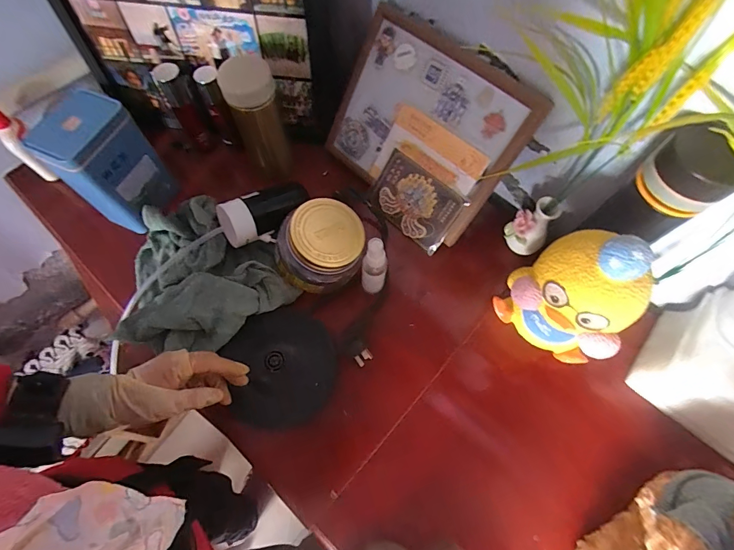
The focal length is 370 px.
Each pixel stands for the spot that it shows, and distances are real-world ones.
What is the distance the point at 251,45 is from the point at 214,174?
24.7cm

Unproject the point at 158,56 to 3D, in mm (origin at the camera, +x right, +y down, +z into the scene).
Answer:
(-325, -342, 576)

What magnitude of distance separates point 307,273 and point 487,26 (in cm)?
38.2

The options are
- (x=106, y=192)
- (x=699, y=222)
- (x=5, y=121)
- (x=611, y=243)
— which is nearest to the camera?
(x=611, y=243)

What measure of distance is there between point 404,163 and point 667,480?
505mm

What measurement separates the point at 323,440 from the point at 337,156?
1.431 feet

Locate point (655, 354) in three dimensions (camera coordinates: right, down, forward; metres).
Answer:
(0.379, 0.104, 0.484)

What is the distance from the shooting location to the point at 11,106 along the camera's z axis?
0.618 meters

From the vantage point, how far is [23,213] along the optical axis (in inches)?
28.91

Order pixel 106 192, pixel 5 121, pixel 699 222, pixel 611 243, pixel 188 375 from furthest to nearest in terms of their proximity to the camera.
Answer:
pixel 5 121 > pixel 106 192 > pixel 699 222 > pixel 188 375 > pixel 611 243

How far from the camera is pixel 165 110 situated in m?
0.663

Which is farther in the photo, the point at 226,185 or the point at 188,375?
the point at 226,185

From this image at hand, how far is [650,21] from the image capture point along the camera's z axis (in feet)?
1.037

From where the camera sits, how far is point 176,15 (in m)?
0.523

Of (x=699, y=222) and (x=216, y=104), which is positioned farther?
(x=216, y=104)

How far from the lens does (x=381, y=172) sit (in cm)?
58.3

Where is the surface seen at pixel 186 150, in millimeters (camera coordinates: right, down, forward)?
(-328, -228, 672)

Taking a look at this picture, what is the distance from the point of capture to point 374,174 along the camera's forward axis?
59.0cm

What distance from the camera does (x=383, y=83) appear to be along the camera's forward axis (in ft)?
1.796

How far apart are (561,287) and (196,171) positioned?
2.149 ft

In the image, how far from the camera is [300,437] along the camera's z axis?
1.567 feet

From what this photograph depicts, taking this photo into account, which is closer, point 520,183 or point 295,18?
point 295,18
